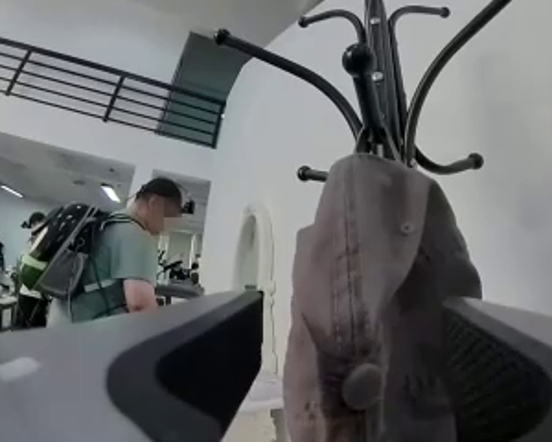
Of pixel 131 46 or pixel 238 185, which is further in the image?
pixel 131 46

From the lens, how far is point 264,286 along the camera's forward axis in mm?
1270

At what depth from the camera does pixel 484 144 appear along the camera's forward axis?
0.378 meters

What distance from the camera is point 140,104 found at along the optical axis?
368.9cm

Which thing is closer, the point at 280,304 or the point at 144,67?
the point at 280,304

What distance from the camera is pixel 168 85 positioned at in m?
3.927

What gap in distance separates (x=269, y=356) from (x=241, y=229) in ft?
2.414

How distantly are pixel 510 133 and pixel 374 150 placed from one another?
0.341 metres

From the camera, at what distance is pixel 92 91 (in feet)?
11.443

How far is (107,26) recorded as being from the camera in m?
3.717

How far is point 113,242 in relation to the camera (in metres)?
1.116

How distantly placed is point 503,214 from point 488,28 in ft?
1.246

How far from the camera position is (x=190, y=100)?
4105 mm

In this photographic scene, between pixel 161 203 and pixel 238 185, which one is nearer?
pixel 161 203

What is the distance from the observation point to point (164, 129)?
3.885 m

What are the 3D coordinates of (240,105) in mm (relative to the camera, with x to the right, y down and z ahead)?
(-423, -1210, 2856)

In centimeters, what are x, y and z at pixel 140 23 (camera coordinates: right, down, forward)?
(-251.9, -319.3, 397.5)

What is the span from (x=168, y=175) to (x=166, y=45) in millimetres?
2361

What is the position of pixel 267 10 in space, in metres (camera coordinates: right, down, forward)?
(-0.395, -4.416, 4.937)

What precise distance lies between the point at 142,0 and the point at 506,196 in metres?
6.001

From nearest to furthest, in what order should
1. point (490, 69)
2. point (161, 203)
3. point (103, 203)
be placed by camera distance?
1. point (490, 69)
2. point (161, 203)
3. point (103, 203)

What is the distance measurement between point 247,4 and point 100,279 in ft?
19.468

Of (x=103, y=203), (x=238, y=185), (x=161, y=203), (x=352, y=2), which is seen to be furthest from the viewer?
(x=103, y=203)
